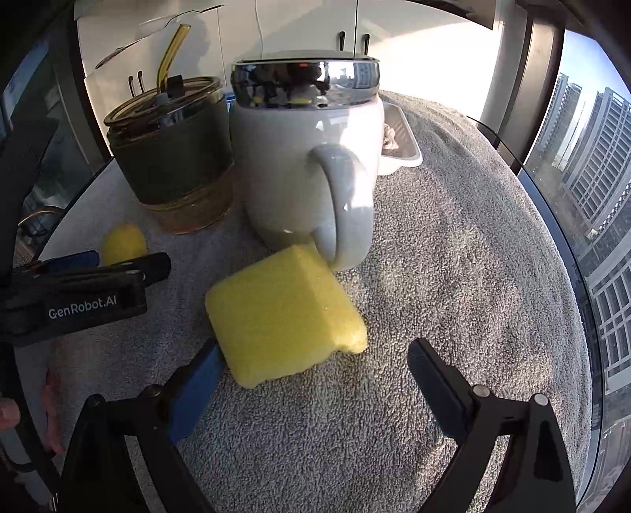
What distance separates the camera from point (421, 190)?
0.673 feet

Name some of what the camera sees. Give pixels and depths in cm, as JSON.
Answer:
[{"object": "yellow block sponge", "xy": [286, 316], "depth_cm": 10.8}, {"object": "white lidded mug", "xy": [308, 158], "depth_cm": 9.9}]

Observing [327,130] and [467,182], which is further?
[467,182]

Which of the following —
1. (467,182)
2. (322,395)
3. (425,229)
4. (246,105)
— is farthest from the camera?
(467,182)

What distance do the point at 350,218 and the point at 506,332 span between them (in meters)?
0.141

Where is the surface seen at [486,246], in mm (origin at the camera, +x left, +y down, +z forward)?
(-146, -23, 169)

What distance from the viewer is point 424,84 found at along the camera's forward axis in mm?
454

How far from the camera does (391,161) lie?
0.597 feet

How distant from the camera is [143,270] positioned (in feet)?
0.387

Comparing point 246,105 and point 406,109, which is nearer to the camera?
point 246,105

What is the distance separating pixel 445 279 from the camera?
0.151 metres

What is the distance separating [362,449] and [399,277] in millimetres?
107

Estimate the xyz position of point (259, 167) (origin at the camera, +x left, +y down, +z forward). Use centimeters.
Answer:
(2.8, -5.3, 11.0)

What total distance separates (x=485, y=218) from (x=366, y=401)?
0.199 meters

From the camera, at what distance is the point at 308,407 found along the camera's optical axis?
0.358 ft

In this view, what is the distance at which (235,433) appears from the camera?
0.100 meters

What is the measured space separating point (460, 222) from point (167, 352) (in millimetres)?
244

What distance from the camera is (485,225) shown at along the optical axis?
18.3 centimetres
